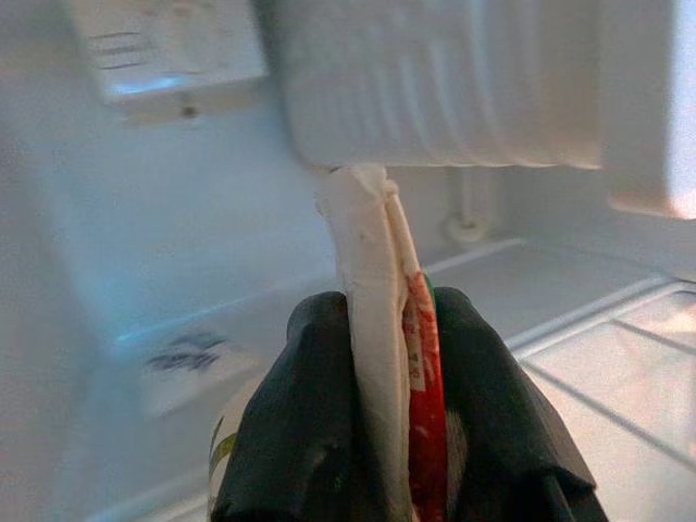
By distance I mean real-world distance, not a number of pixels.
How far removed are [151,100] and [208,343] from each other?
0.148m

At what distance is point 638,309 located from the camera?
0.247 m

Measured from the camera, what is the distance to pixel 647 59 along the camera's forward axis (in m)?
0.064

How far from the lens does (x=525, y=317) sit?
0.864ft

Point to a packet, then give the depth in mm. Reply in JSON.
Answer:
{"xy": [374, 327], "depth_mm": 64}

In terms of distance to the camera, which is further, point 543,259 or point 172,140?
point 543,259

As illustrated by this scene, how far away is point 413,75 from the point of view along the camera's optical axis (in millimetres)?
129

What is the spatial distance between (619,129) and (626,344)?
0.191 m

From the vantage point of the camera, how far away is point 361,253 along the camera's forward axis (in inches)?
2.62

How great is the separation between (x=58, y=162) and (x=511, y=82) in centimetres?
25.4

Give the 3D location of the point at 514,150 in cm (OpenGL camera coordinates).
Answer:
(4.0, 2.7, -10.9)

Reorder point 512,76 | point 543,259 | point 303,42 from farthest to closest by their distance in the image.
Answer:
point 543,259
point 303,42
point 512,76

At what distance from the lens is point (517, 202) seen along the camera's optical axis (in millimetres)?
362

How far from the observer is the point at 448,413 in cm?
6.2

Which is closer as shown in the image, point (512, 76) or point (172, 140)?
point (512, 76)

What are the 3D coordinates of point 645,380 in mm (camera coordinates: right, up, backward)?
(132, -53, -198)

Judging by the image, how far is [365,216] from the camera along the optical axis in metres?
0.066

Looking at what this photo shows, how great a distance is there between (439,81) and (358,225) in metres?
0.072
